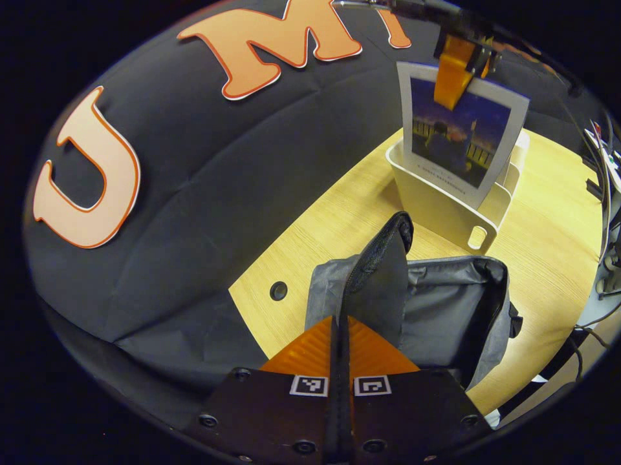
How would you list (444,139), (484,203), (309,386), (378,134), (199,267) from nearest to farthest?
(309,386), (444,139), (484,203), (199,267), (378,134)

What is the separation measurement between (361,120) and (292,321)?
62.9 cm

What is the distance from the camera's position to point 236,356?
0.55m

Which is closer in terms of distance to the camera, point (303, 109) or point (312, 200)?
point (303, 109)

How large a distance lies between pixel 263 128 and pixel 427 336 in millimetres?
549

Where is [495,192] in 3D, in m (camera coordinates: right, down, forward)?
(0.324, -0.084, 0.252)

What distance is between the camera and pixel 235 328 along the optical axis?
0.59 metres

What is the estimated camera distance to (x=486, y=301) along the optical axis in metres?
0.25

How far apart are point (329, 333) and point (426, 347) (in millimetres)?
300

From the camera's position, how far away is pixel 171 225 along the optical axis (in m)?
0.36

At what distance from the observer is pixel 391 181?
527mm

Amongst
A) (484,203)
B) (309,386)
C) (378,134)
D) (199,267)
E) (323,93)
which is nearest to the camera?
(309,386)

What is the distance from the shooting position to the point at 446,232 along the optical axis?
36.1cm

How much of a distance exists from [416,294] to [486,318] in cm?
15.1

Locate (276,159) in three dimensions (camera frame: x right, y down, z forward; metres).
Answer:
(-0.079, -0.183, 0.432)

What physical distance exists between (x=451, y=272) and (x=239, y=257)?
0.52 metres

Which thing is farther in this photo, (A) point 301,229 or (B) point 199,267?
(A) point 301,229

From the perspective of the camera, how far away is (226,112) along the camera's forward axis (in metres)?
0.29

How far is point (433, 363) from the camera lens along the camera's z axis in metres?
0.25

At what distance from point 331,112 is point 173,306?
2.368 ft

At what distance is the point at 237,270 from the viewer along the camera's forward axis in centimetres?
57.8

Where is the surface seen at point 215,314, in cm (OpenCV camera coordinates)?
(-33.2, 30.9, 60.0)

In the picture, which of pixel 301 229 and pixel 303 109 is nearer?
pixel 303 109
